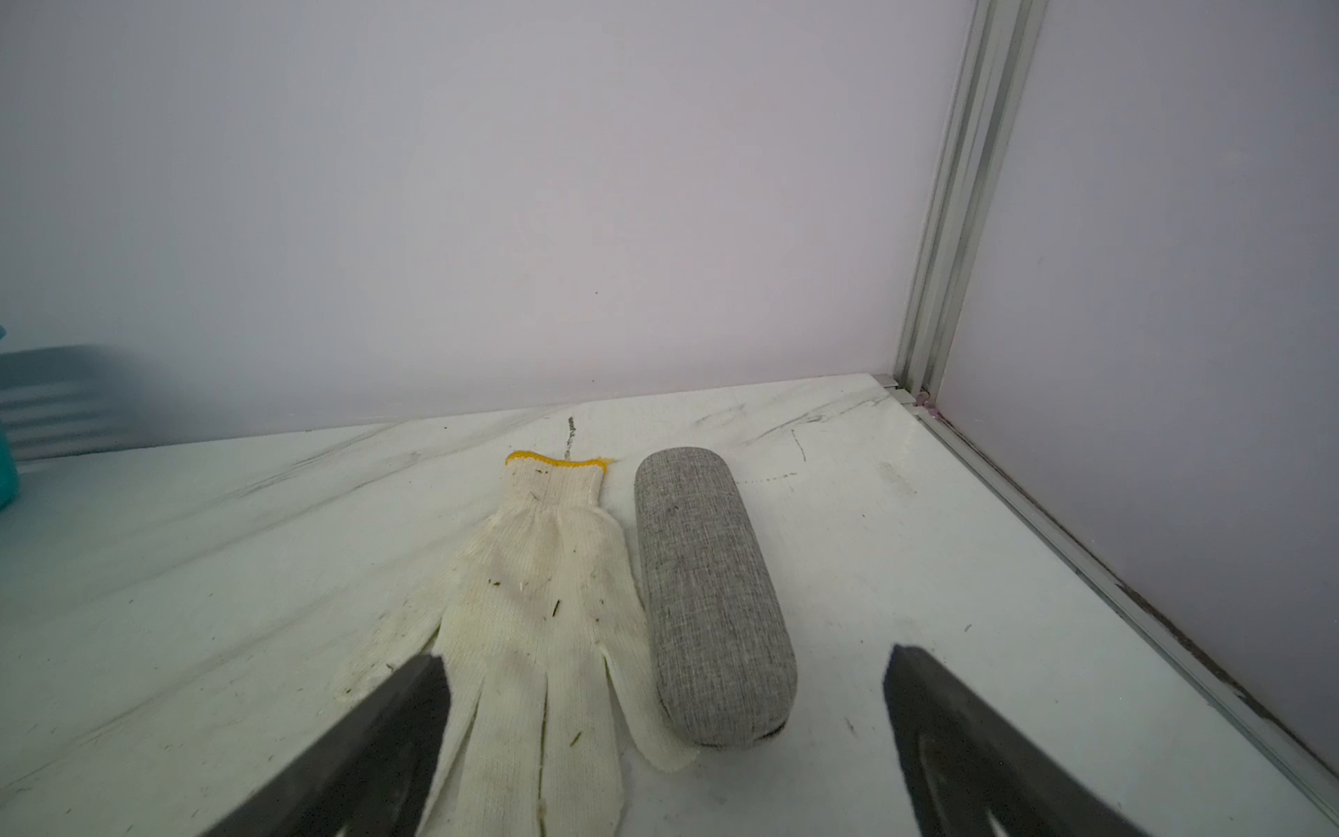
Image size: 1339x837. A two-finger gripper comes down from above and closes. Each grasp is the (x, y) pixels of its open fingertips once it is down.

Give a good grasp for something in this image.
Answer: [[621, 591], [773, 571]]

